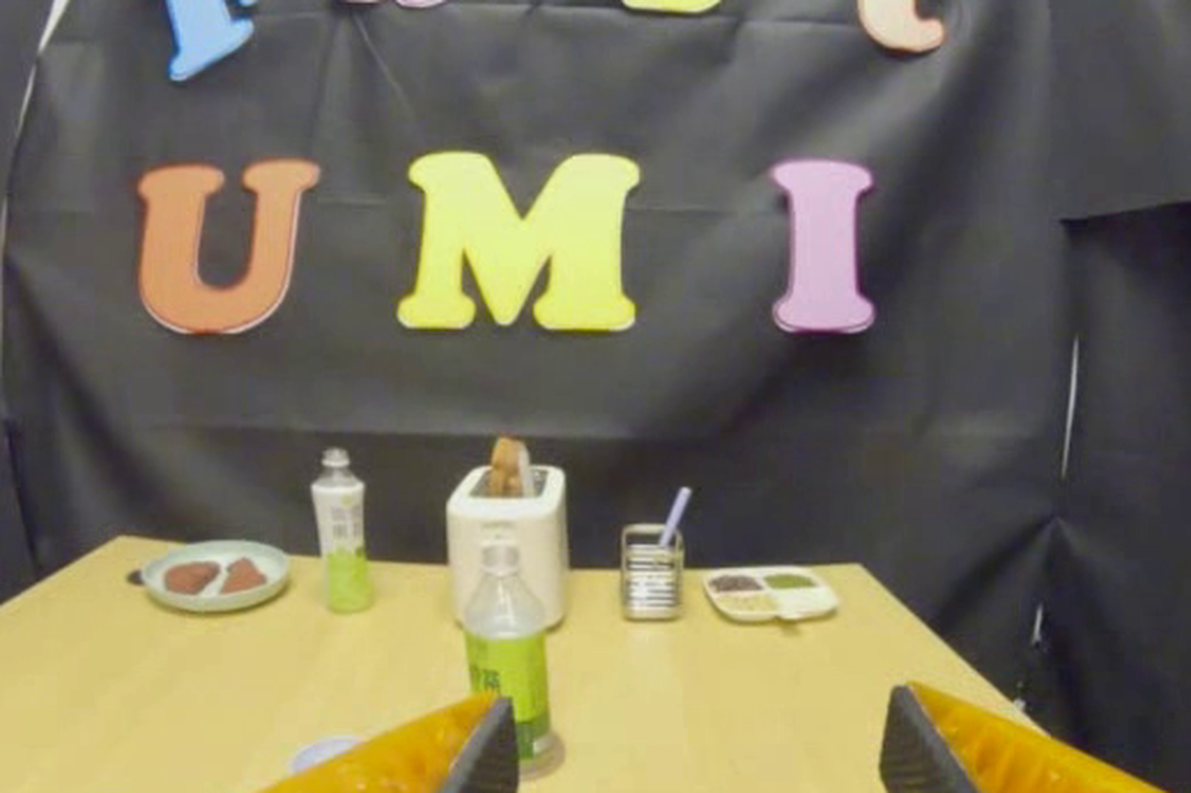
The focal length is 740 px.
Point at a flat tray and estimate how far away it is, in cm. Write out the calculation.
Pixel: (771, 594)
Edges: (707, 596), (835, 596)
Size in pixels = 835 − 707 = 128 px
Actual size ≈ 16.1 cm
Distance = focal length × actual size ÷ size in pixels = 740 × 16.1 ÷ 128 = 93.1 cm
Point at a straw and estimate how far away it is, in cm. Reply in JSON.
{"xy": [677, 513], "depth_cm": 92.2}
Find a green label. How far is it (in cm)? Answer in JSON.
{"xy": [506, 653], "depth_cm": 51.5}
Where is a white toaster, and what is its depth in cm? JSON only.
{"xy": [506, 529], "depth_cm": 75.1}
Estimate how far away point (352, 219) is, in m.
0.984
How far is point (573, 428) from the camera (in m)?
1.060
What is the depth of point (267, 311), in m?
0.966
